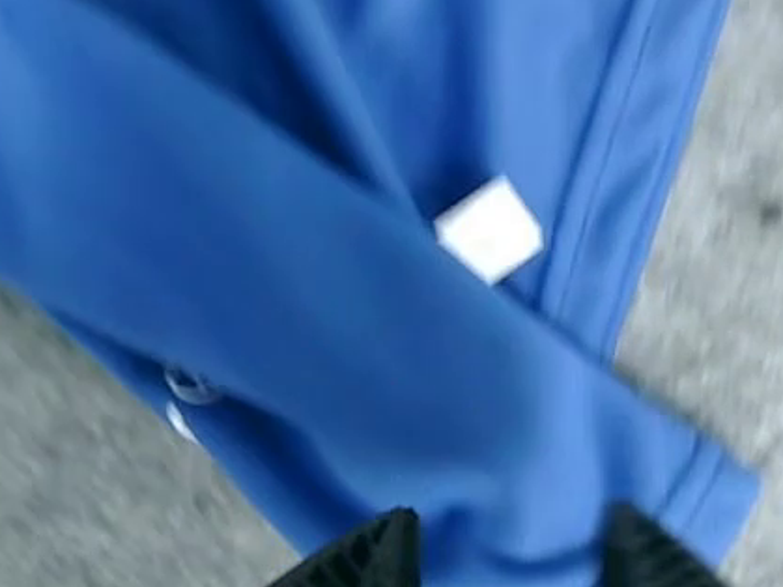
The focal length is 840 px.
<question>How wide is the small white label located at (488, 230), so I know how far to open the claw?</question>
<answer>Roughly 1.9 cm.</answer>
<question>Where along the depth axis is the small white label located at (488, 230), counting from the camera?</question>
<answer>Roughly 18.4 cm.</answer>
